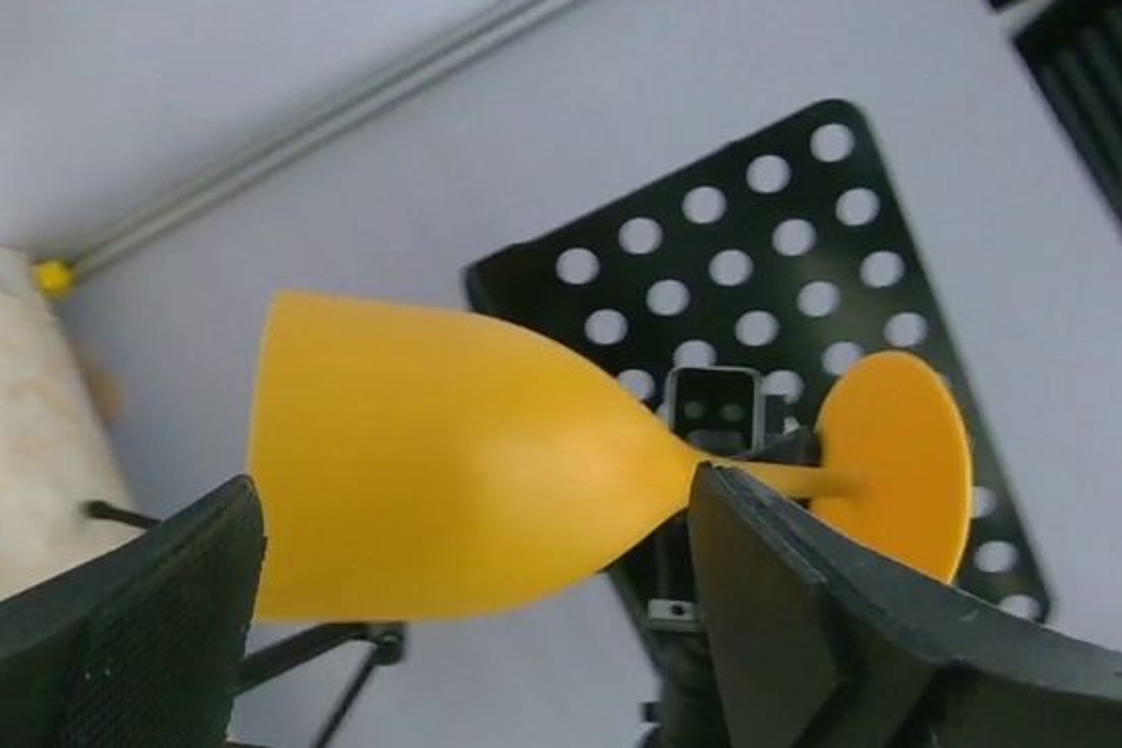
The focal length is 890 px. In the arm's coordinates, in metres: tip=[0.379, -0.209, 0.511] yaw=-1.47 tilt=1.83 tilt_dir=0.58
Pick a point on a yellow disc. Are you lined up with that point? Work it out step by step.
Yellow disc: at (896, 448)
Going straight down, the gripper lands: left of the image
Gap right in the image ≈ 0.077 m
Gap up in the image ≈ 0.077 m
Image right, in the arm's axes = (cos(yaw), sin(yaw)) = (cos(-1.47), sin(-1.47)) = (0.101, -0.995)
Image up, in the arm's axes = (-sin(yaw), cos(yaw)) = (0.995, 0.101)
Move = gap right * image right + gap up * image up = 0.077 * (0.101, -0.995) + 0.077 * (0.995, 0.101) = (0.084, -0.069) m
New position = tip + move = (0.379, -0.209) + (0.084, -0.069) = (0.463, -0.278) m
Distance to move = sqrt(0.084^2 + (-0.069)^2) = 0.109 m
Lined up (within 0.02 m)? 0.109 >= 0.02, so no
